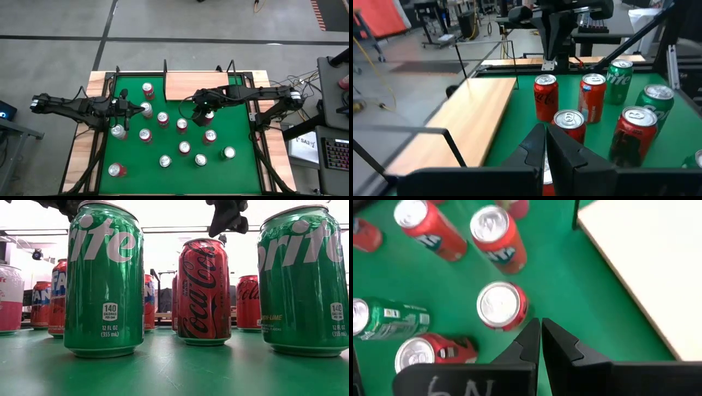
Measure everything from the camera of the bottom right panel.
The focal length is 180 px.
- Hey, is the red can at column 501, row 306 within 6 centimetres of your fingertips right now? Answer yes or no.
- No
